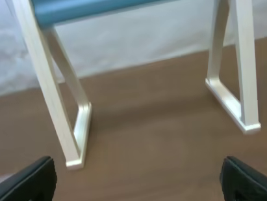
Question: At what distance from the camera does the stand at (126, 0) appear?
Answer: About 27.8 centimetres

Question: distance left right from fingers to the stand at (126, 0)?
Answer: Left by 2.0 centimetres

